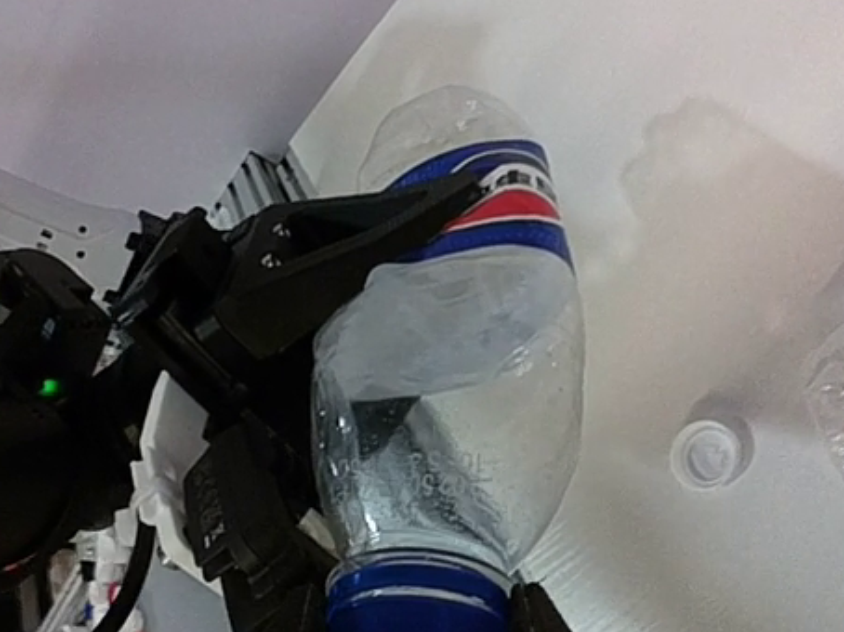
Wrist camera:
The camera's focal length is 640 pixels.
Prompt: Should a rope on the small white round plastic cap at [711, 454] be pulled rightwards to centre it in the frame?
Response: No.

Prompt: To lose sight of the small white round plastic cap at [711, 454] as quickly as possible by panning, which way should the camera go, right or left?
Response: Left.

